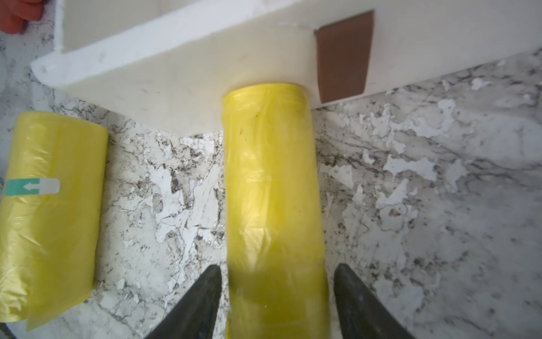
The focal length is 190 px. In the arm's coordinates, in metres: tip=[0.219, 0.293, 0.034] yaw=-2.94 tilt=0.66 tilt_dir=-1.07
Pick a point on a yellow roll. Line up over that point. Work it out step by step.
Yellow roll: at (273, 223)
Going straight down, the gripper lands at: (273, 276)
Gap right in the image ~ 0.004 m
Gap up in the image ~ 0.026 m
Image right, in the arm's axes = (cos(yaw), sin(yaw)) = (cos(-2.94), sin(-2.94)) = (-0.980, -0.200)
Image up, in the arm's axes = (-sin(yaw), cos(yaw)) = (0.200, -0.980)
Move = gap right * image right + gap up * image up = 0.004 * (-0.980, -0.200) + 0.026 * (0.200, -0.980) = (0.001, -0.026) m
Goal = tip + move = (0.219, 0.293) + (0.001, -0.026) = (0.220, 0.267) m
Distance to move = sqrt(0.001**2 + (-0.026)**2) = 0.026 m
Already lined up (within 0.02 m)? 0.026 >= 0.02, so no
